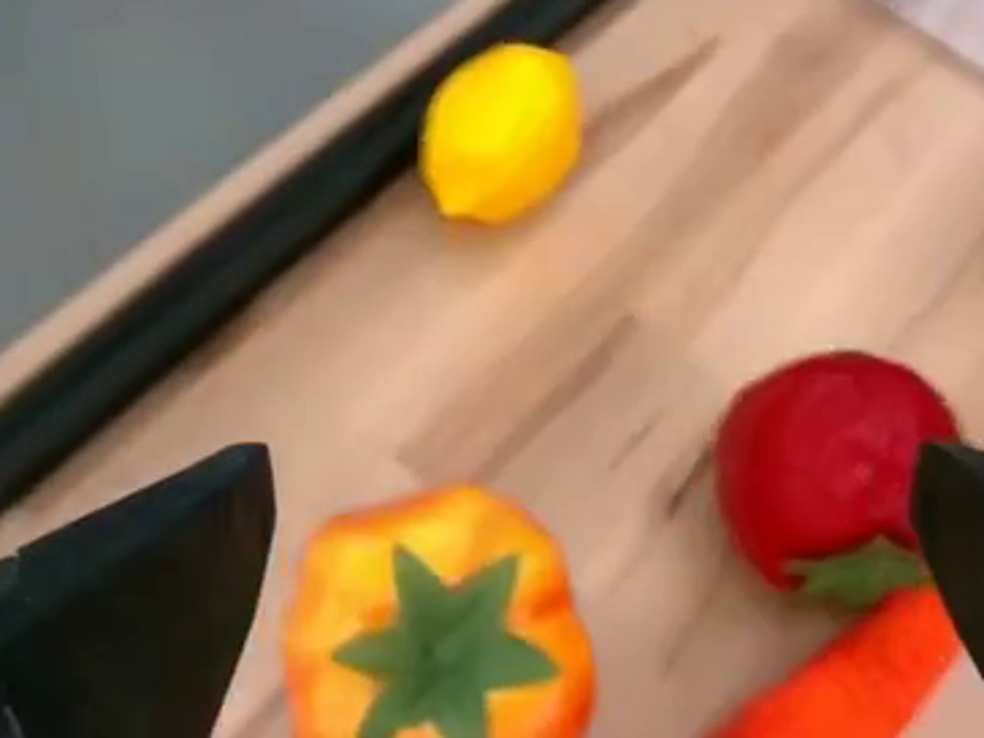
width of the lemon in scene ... 0.051 m
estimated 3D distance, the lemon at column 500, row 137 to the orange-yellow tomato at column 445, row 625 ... 0.157 m
